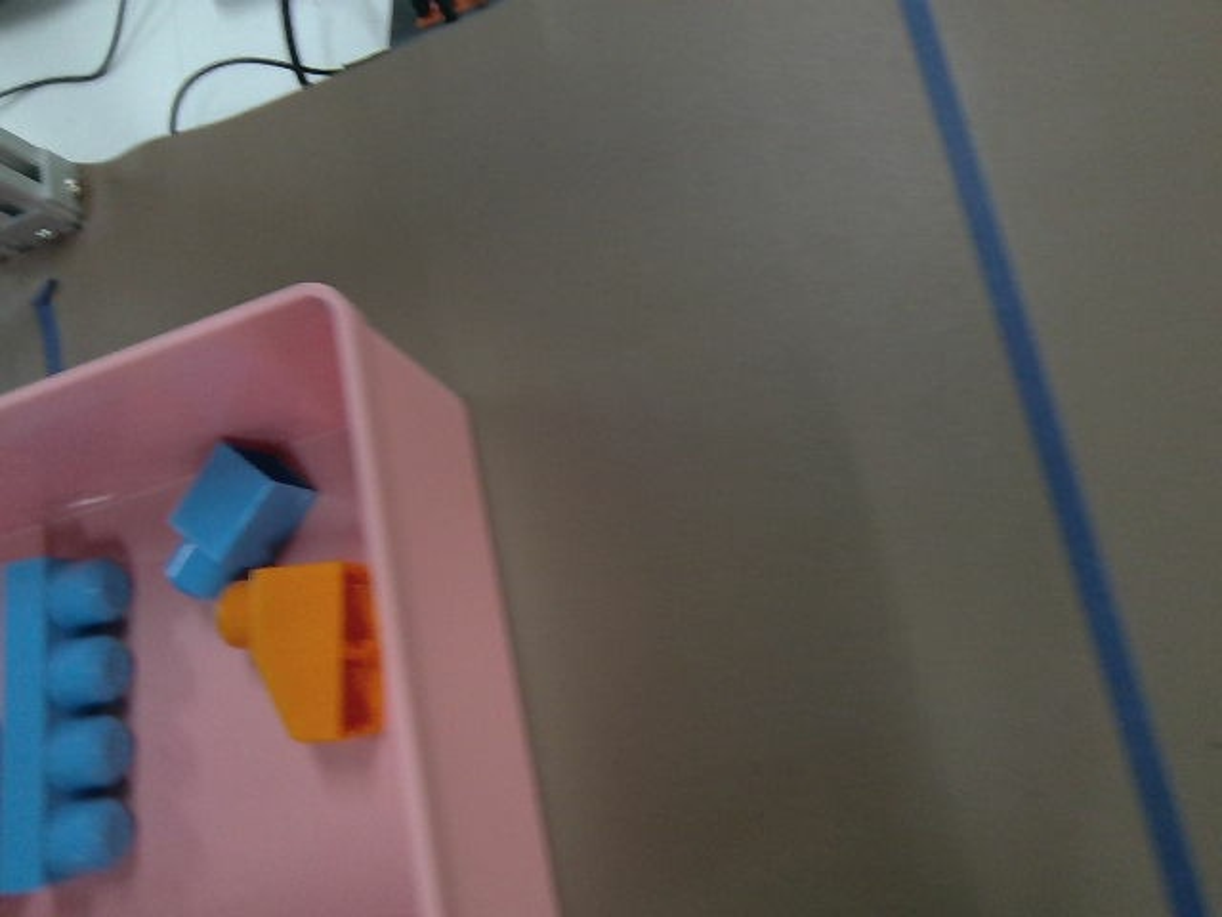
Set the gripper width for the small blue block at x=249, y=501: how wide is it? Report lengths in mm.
about 39mm
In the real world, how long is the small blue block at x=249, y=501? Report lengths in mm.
about 60mm
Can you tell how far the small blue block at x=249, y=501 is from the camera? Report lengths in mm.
about 333mm
